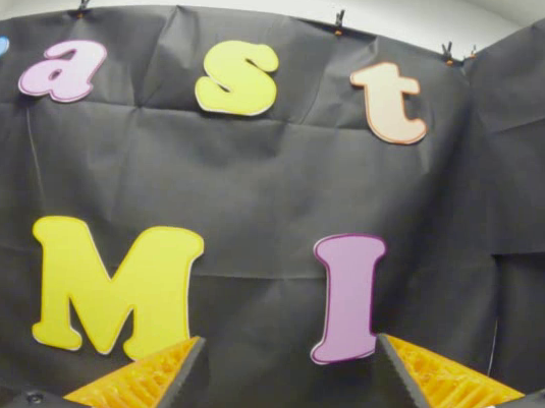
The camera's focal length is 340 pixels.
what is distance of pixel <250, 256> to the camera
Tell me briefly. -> Measured from the camera, pixel <250, 256> is 65.6 centimetres away.
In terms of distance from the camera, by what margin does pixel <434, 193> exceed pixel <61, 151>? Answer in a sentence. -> The depth offset of pixel <434, 193> relative to pixel <61, 151> is 16.3 centimetres.
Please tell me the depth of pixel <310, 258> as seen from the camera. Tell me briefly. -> By my estimate, pixel <310, 258> is 67.6 centimetres from the camera.
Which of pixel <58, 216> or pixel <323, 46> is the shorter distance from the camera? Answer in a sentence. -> Of pixel <323, 46> and pixel <58, 216>, the one nearer the lens is pixel <58, 216>.
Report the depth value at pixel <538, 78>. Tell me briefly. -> The distance between the lens and pixel <538, 78> is 62.0 centimetres.
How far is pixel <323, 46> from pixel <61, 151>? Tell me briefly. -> As the crow flies, pixel <323, 46> to pixel <61, 151> is 78.3 centimetres.
